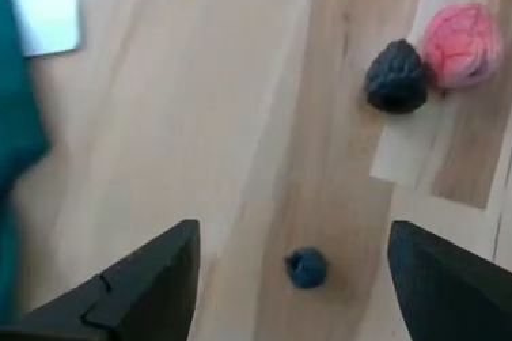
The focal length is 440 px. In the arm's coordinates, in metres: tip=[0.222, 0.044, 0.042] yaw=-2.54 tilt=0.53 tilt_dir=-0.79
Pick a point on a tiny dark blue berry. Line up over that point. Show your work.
Tiny dark blue berry: pixel (304, 268)
Going straight down, the gripper lands at: (307, 243)
Offset right in the image ≈ -0.001 m
Offset up in the image ≈ -0.009 m
Image right, in the arm's axes = (cos(yaw), sin(yaw)) = (cos(-2.54), sin(-2.54)) = (-0.824, -0.566)
Image up, in the arm's axes = (-sin(yaw), cos(yaw)) = (0.566, -0.824)
Move = offset right × image right + offset up × image up = -0.001 × (-0.824, -0.566) + (-0.009) × (0.566, -0.824) = (-0.004, 0.008) m
New position = tip + move = (0.222, 0.044) + (-0.004, 0.008) = (0.218, 0.052) m
Distance to move = √((-0.004)² + 0.008²) = 0.009 m
Lined up before the move (within 0.02 m)? 0.009 < 0.02, so yes
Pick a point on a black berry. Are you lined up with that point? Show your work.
Black berry: pixel (395, 76)
Going straight down, the gripper lands at: (307, 243)
Offset right in the image ≈ 0.032 m
Offset up in the image ≈ 0.058 m
Image right, in the arm's axes = (cos(yaw), sin(yaw)) = (cos(-2.54), sin(-2.54)) = (-0.824, -0.566)
Image up, in the arm's axes = (-sin(yaw), cos(yaw)) = (0.566, -0.824)
Move = offset right × image right + offset up × image up = 0.032 × (-0.824, -0.566) + 0.058 × (0.566, -0.824) = (0.006, -0.066) m
New position = tip + move = (0.222, 0.044) + (0.006, -0.066) = (0.228, -0.022) m
Distance to move = √(0.006² + (-0.066)²) = 0.066 m
Lined up (within 0.02 m)? 0.066 ≥ 0.02, so no
